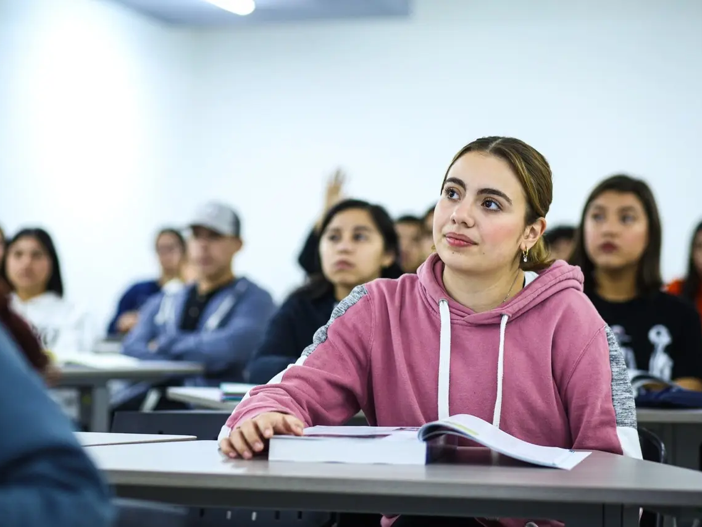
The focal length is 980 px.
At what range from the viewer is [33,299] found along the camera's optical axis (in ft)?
16.4

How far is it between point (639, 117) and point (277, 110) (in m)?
3.10

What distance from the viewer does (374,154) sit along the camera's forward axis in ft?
27.7

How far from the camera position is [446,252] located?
192 centimetres

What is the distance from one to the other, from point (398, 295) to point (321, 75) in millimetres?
6858

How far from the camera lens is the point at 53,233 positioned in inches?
282

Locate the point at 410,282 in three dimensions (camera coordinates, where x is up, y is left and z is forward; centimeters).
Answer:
(-4, -12, 203)

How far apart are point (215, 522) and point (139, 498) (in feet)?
3.19

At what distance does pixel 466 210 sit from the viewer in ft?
6.25

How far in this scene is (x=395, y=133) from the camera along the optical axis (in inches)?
331

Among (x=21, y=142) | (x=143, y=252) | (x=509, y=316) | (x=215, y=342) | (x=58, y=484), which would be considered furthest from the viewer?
(x=143, y=252)

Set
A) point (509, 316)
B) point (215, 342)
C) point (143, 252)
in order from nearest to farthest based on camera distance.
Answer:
point (509, 316) < point (215, 342) < point (143, 252)

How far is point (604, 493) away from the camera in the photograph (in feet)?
3.90

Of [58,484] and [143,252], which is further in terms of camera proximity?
[143,252]

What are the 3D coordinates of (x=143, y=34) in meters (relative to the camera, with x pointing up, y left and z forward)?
(1.97, 1.78, 8.36)

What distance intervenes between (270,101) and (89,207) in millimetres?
2021

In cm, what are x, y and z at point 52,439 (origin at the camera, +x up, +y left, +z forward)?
(-16, 27, 87)

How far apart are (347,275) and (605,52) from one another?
526 centimetres

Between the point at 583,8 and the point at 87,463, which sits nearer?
the point at 87,463

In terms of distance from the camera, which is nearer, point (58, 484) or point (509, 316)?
point (58, 484)

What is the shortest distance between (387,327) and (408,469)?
626 millimetres

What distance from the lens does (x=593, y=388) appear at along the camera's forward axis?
1.77 m

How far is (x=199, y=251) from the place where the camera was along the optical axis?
4.71 metres
